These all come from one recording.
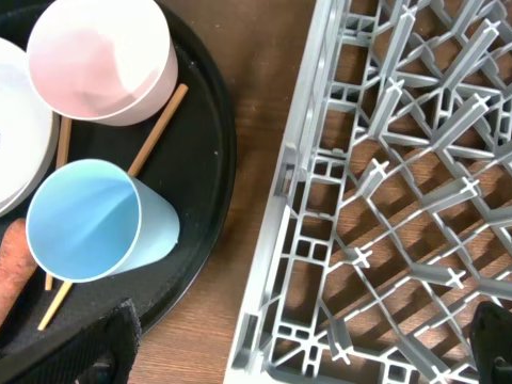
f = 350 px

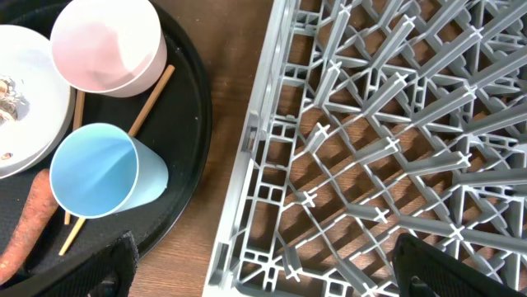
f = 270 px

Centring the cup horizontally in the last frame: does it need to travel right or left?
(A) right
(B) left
A
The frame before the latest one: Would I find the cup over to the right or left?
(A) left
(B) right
A
